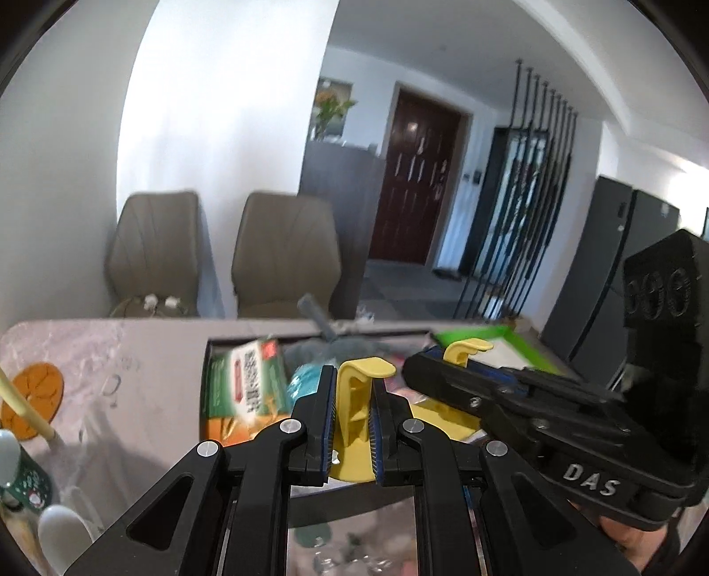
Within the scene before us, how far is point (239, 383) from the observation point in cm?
24.8

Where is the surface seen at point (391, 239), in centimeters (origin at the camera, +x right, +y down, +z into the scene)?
(46.9, -74.7, 314.5)

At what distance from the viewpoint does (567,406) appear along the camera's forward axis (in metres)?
0.102

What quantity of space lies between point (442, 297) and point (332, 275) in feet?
5.876

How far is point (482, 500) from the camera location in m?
0.054

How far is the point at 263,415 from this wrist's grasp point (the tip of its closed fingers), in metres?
0.129

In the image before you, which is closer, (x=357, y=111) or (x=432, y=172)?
(x=357, y=111)

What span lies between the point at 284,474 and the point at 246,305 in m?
1.126

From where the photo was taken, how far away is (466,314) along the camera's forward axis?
2.366m

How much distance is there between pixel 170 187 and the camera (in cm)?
91.5

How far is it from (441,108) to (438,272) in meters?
2.027

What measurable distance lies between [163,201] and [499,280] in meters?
2.740

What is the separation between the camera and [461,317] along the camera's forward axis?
7.660ft

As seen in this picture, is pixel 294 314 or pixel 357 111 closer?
pixel 294 314

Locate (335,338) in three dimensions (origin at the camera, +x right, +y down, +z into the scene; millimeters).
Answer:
(-20, 44, 337)

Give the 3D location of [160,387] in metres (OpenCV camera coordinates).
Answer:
(-0.291, 0.129, 0.327)

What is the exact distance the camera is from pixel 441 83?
2154mm

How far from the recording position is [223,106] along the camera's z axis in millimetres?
822

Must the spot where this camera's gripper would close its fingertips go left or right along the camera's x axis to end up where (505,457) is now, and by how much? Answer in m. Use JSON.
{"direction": "right", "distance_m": 0.044}

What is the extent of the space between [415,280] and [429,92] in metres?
2.131

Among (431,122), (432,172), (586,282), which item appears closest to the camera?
(586,282)

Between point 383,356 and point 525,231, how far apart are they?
246.5cm

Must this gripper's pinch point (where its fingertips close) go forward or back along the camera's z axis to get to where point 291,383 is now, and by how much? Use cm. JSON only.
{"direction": "forward", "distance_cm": 13.4}

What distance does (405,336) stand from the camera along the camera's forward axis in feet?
1.310

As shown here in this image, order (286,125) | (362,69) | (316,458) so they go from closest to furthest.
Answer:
(316,458) → (286,125) → (362,69)

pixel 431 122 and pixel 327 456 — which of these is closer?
pixel 327 456

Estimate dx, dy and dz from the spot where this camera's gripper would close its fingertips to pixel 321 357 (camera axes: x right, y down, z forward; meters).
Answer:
(-0.032, 0.025, 0.161)
